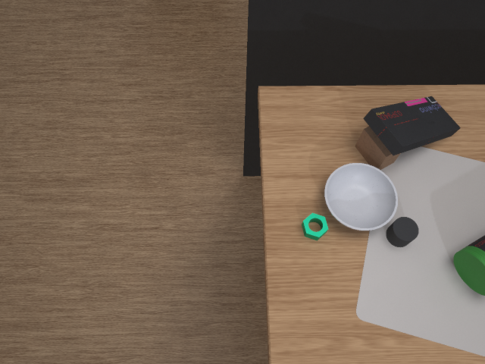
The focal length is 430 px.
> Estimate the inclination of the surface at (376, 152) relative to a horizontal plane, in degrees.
90°.
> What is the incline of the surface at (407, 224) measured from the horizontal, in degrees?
0°.
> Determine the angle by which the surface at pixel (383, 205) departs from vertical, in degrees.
45°.
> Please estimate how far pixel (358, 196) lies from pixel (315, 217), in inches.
3 inches.
